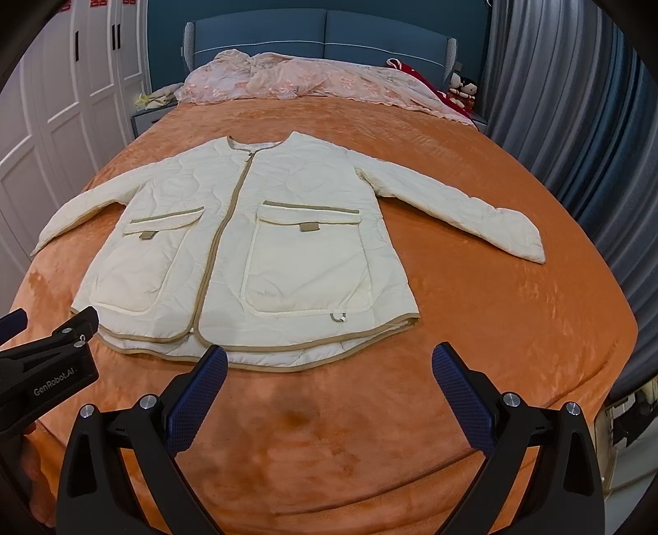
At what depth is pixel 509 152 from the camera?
1.332m

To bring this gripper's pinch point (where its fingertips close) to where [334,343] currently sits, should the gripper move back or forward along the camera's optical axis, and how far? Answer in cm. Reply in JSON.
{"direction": "forward", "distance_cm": 13.0}

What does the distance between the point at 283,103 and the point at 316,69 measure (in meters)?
0.369

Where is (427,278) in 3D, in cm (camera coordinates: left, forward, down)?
(-13.4, 33.7, 0.3)

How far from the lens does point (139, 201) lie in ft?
1.247

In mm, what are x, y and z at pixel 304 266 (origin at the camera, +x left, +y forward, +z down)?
(33, 307, -11)

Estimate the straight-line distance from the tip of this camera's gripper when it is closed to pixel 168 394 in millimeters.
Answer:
85

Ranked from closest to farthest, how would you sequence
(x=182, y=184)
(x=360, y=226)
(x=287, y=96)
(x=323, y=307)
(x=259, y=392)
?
(x=259, y=392) → (x=323, y=307) → (x=360, y=226) → (x=182, y=184) → (x=287, y=96)

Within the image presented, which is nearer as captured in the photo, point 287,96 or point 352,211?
point 352,211

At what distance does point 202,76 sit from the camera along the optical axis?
965 mm

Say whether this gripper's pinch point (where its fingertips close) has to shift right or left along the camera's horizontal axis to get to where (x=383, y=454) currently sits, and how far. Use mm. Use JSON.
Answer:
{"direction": "right", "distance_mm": 48}

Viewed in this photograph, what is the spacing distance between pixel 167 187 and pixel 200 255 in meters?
0.241

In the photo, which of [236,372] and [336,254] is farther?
[336,254]

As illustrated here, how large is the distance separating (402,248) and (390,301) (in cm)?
11.8

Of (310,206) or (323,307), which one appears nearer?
(323,307)

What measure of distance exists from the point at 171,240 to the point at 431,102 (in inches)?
57.79

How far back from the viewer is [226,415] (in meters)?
0.205

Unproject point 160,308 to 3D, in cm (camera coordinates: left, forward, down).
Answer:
(20.4, 25.2, 3.9)

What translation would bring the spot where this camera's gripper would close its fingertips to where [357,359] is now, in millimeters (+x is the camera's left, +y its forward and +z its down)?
(-26, 128, 51)

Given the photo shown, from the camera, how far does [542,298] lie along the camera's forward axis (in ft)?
1.089

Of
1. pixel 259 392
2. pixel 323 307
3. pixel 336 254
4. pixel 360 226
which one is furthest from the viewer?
pixel 360 226

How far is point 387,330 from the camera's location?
0.272 metres

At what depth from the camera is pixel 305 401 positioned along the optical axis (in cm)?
22.4

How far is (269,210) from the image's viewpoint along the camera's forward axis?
1.246 feet

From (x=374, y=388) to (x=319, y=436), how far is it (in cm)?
7.3

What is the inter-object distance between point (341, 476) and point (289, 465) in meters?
0.048

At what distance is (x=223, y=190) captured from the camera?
1.380 feet
